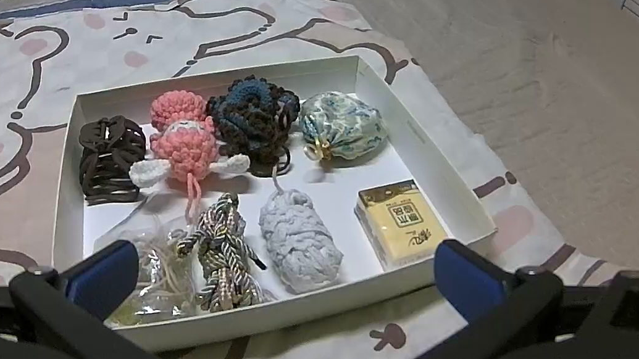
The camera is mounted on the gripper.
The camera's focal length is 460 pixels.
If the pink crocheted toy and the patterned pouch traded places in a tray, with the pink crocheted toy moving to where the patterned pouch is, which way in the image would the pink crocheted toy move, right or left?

Right

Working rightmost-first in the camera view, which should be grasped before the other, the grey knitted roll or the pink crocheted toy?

The grey knitted roll

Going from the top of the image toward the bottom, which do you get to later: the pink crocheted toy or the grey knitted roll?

The grey knitted roll

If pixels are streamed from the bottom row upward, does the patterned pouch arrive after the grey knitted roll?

Yes

